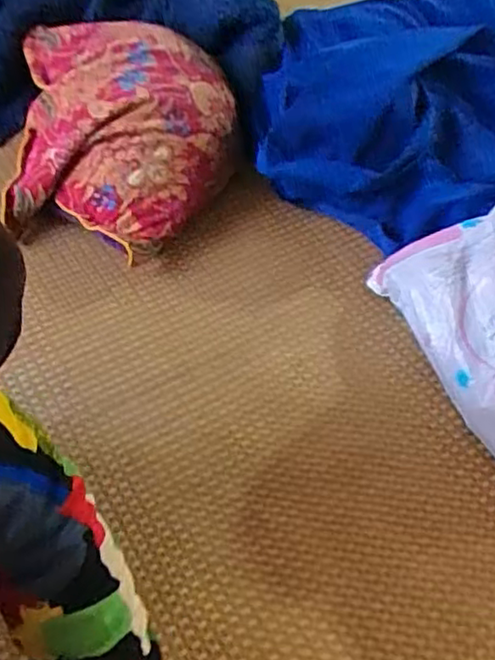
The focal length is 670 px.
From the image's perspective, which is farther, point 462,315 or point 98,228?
point 98,228

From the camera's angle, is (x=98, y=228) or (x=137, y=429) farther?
(x=98, y=228)

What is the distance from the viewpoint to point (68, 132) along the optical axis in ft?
3.036

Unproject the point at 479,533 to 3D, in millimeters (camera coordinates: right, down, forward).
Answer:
(252, 220, 722)

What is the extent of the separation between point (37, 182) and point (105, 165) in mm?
108

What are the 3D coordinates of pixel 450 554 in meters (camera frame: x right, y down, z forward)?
(0.217, 0.239, 0.709)

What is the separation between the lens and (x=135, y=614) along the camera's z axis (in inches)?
15.79

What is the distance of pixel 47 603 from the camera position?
1.213 ft

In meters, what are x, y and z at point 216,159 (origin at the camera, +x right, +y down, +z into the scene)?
(-0.047, -0.254, 0.999)

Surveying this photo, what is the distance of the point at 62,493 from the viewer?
1.177 feet

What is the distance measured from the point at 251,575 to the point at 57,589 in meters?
0.358

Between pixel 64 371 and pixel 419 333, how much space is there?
0.440m

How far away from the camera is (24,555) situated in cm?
35.0

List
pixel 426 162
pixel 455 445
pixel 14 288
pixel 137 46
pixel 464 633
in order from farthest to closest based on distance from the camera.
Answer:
pixel 137 46 > pixel 426 162 > pixel 455 445 > pixel 464 633 > pixel 14 288

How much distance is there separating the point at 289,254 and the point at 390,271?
0.551ft

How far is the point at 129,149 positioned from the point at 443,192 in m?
0.432

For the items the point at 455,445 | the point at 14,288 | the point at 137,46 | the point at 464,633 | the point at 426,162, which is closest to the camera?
the point at 14,288

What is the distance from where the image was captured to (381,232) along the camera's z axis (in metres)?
0.965

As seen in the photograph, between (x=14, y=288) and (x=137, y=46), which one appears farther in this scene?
(x=137, y=46)

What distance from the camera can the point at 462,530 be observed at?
28.58 inches

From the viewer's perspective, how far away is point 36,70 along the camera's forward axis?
1.112 m

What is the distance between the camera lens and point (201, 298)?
3.011ft

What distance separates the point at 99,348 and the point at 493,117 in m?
0.675
